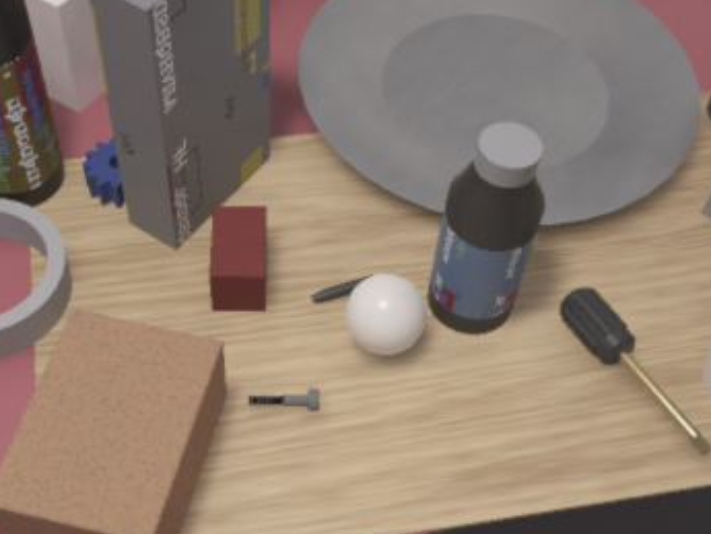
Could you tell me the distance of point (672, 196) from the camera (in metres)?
0.64

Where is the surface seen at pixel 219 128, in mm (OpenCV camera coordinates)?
(-75, -75, 566)

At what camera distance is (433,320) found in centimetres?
57.1

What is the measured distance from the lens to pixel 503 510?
50.2cm

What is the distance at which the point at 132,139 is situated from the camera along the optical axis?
1.760ft

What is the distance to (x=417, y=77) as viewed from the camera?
689 millimetres

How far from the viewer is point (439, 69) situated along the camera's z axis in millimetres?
695

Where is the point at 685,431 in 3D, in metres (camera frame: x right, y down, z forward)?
(0.167, 0.084, 0.522)

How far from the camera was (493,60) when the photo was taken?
2.309 ft

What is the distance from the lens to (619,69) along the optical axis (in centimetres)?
70.1

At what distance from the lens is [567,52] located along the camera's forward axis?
0.71 m

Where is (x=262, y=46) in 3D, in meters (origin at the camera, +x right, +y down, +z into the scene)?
(-0.051, -0.119, 0.566)
